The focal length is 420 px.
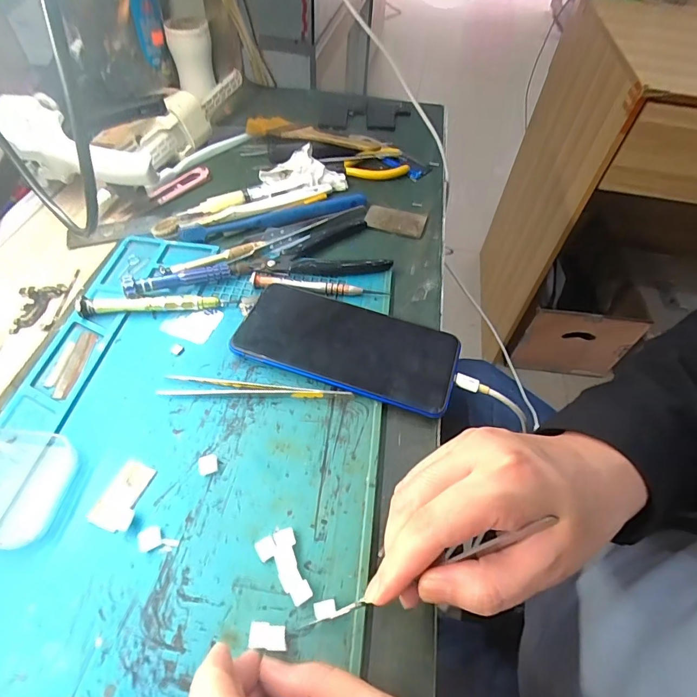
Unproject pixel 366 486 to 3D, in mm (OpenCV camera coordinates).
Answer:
(11, 85, 258)

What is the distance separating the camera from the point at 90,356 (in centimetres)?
30.6

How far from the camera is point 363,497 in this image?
0.836 feet

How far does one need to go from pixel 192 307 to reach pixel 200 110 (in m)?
0.275

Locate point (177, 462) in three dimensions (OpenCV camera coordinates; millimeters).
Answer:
(-108, 72, 263)

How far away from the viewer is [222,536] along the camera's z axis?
0.238 meters

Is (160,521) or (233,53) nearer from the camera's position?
(160,521)

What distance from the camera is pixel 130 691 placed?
0.639 feet

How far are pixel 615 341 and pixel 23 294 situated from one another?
4.197ft

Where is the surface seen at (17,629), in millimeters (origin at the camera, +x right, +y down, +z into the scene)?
(-164, 139, 206)

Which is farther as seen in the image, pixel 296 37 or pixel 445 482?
pixel 296 37

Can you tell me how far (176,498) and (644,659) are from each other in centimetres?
29.4

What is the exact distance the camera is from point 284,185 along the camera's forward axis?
46.1cm

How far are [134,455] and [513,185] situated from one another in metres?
1.219

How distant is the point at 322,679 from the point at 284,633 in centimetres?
3.2

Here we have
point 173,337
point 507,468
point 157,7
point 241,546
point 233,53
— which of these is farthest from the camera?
point 233,53

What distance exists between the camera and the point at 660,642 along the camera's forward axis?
245mm

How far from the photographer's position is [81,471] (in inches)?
9.95

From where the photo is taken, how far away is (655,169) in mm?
682

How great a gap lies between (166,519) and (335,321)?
176mm

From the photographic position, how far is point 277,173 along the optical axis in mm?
462

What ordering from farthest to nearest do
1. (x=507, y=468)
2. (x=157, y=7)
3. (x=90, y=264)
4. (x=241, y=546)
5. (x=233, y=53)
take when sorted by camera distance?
1. (x=233, y=53)
2. (x=157, y=7)
3. (x=90, y=264)
4. (x=241, y=546)
5. (x=507, y=468)

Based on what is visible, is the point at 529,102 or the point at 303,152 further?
the point at 529,102
